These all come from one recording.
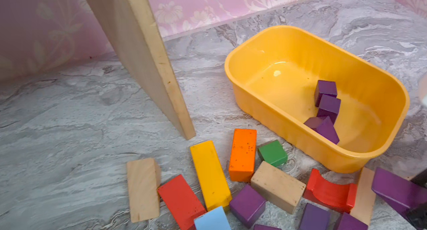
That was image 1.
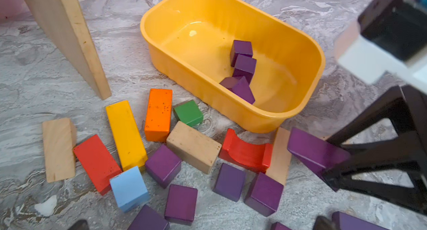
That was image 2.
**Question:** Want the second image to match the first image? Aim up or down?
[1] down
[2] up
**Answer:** [2] up

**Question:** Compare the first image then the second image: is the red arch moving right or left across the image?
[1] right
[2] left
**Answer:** [2] left

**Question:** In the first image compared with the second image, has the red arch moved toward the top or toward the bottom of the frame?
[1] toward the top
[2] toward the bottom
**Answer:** [2] toward the bottom

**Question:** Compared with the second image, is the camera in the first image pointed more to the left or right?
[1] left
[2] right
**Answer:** [1] left

